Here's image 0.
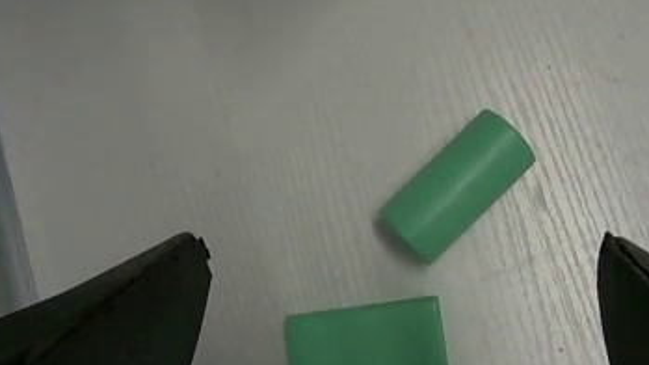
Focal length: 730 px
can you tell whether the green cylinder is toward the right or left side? Right.
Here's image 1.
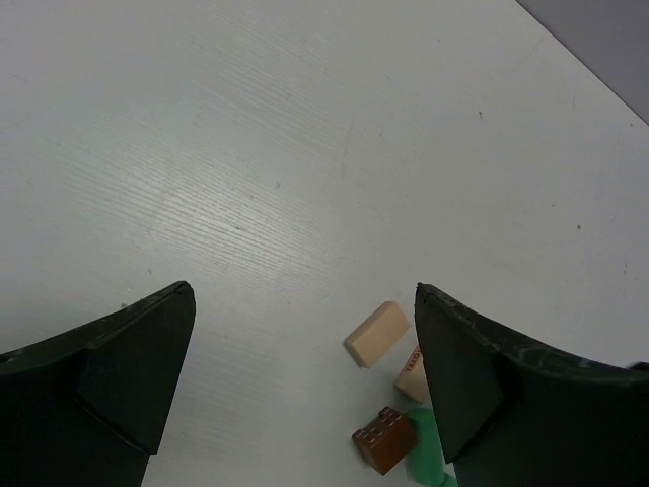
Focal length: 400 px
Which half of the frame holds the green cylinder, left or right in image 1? Right.
